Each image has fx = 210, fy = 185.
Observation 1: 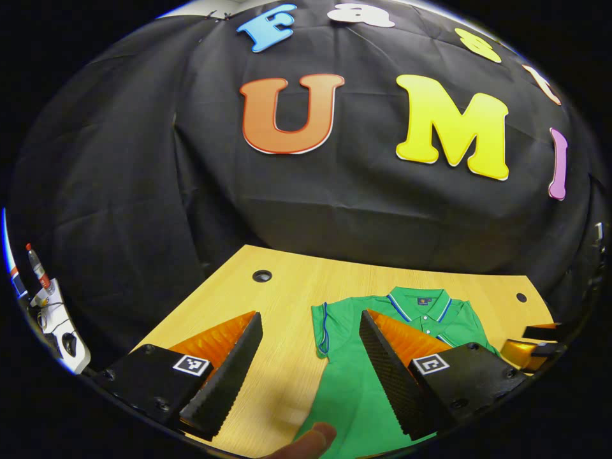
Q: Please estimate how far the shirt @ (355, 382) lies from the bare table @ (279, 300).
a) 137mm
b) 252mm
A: b
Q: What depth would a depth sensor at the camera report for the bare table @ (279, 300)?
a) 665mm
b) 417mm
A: b
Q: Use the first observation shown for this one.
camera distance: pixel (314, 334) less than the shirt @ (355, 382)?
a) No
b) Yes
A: a
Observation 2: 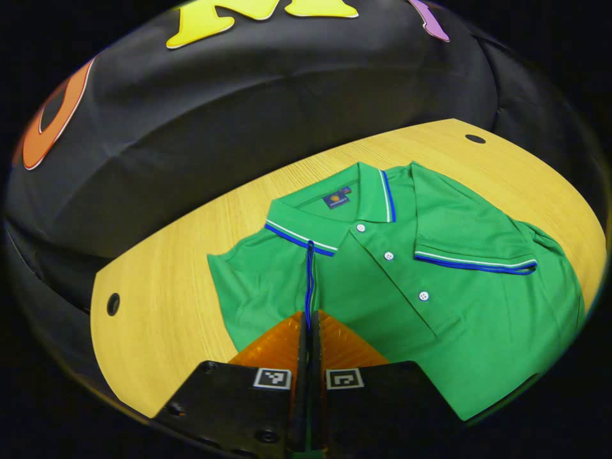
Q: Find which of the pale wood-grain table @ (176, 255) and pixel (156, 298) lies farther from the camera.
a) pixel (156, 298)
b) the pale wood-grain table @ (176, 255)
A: b
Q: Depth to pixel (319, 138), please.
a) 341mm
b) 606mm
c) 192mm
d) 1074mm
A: a
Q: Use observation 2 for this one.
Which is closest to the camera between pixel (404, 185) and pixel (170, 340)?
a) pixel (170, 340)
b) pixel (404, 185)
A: a
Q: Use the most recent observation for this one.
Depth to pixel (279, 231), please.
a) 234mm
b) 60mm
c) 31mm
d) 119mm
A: a
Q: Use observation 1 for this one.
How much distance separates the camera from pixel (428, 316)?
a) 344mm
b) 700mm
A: a
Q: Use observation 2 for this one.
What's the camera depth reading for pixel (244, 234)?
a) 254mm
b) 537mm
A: a
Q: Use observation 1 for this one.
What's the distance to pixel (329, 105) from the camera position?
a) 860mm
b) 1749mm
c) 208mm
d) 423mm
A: d
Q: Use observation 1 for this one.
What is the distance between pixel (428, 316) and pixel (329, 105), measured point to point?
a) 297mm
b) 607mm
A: b
